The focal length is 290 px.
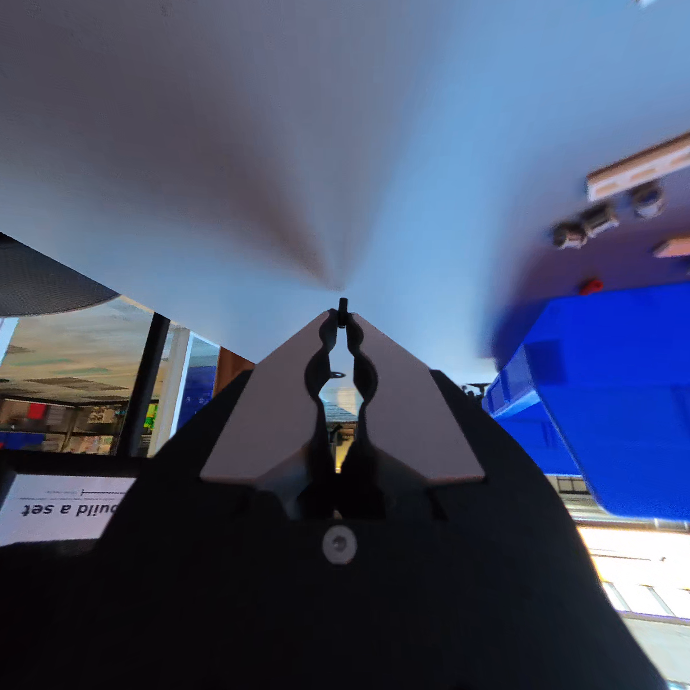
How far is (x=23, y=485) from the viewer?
322mm

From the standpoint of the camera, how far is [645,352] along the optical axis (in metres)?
0.134

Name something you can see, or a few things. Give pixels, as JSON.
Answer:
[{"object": "small black pin", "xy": [342, 312]}]

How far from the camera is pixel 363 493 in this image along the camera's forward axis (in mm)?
91

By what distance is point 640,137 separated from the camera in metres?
0.077

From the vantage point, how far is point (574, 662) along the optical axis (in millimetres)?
38

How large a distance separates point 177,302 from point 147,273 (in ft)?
0.102

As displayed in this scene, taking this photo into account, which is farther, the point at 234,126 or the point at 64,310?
the point at 64,310

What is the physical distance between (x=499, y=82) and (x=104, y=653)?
125 mm

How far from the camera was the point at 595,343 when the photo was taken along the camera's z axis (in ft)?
0.468

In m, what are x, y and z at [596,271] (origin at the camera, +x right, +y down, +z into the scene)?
(0.118, -0.034, 0.136)

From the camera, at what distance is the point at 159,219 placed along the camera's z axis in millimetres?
108

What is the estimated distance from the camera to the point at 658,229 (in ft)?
0.359

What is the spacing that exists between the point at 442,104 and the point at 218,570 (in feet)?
0.352

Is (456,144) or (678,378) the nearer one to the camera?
(456,144)

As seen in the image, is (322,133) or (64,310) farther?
(64,310)

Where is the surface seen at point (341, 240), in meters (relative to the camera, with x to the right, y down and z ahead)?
(-0.002, -0.042, 0.118)

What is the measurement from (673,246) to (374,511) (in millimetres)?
151
